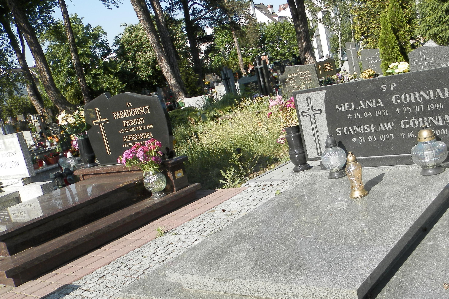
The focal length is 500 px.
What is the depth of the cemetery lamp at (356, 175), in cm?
343.9
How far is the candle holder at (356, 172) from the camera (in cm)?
343.9
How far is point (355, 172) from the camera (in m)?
3.376
